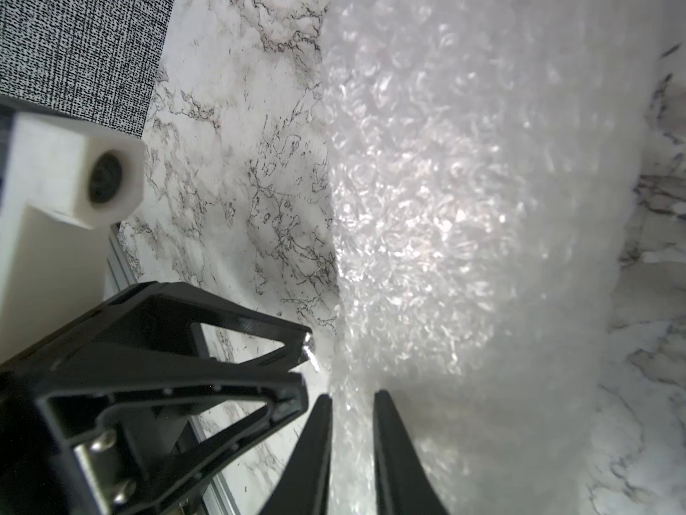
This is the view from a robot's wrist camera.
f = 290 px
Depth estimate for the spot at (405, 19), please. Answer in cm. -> It's roughly 6.8 centimetres from the lens.
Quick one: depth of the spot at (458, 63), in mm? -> I'd estimate 66 millimetres.
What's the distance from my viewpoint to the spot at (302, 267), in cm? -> I'd say 19.9 centimetres.
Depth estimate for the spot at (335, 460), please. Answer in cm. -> About 12.0 centimetres.
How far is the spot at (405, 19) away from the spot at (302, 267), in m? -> Around 0.150 metres, point to point.
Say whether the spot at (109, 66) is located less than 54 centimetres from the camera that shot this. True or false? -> True.
